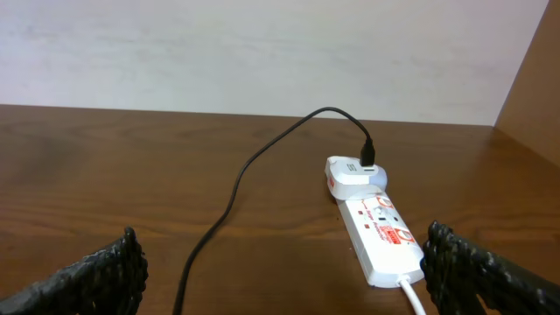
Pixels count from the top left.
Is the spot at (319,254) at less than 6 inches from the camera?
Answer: Nope.
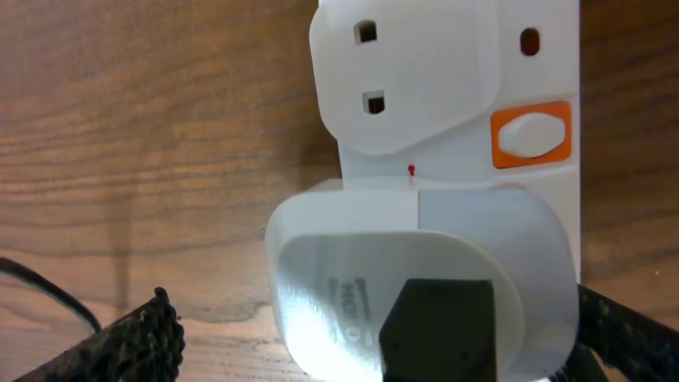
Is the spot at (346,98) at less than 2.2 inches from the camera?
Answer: Nope.
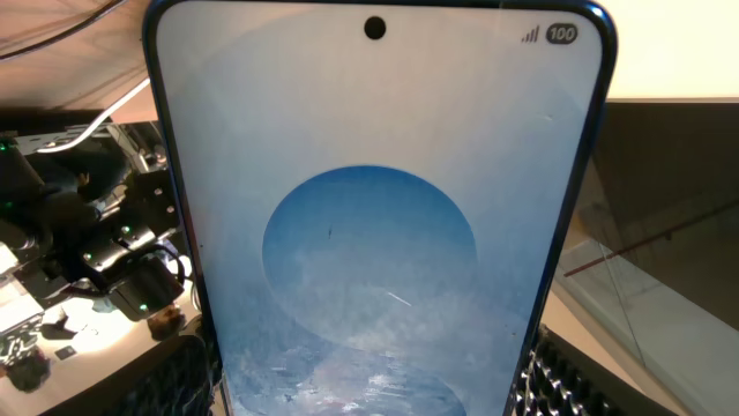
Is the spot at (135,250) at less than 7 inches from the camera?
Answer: Nope.
